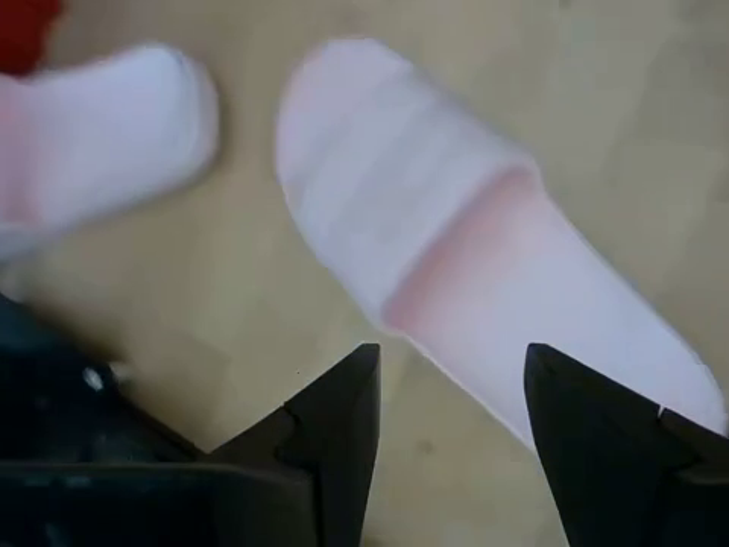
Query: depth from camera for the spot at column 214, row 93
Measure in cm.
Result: roughly 27.7 cm
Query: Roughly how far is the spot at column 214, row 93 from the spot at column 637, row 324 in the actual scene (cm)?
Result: roughly 24.3 cm
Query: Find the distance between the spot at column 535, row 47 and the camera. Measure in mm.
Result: roughly 238 mm
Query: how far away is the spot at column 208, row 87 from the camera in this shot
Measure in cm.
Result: roughly 27.2 cm
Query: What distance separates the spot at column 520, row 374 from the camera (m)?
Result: roughly 0.207 m
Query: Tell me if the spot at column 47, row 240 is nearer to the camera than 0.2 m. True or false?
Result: false
